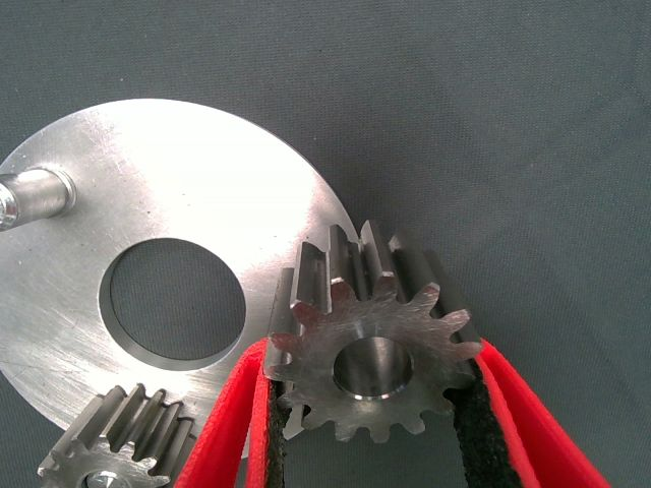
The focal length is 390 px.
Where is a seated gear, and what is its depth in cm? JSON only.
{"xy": [117, 448], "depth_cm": 12.1}
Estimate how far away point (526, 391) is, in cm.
6.9
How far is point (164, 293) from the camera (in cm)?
13.9
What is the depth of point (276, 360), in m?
0.07
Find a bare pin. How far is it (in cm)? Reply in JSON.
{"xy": [36, 193], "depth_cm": 10.7}
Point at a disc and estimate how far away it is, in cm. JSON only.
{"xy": [153, 183], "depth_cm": 12.1}
